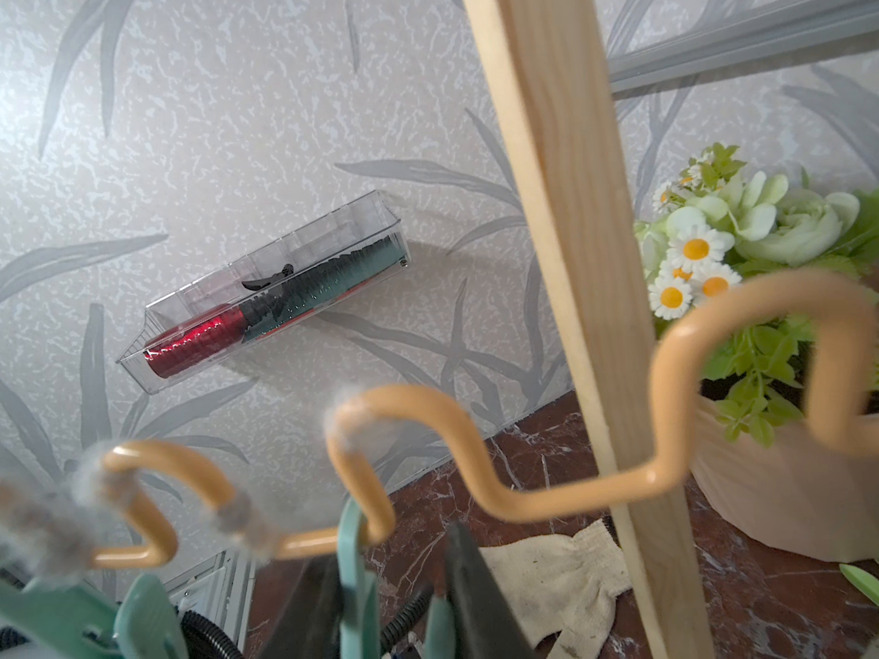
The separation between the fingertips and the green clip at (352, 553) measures 20mm.
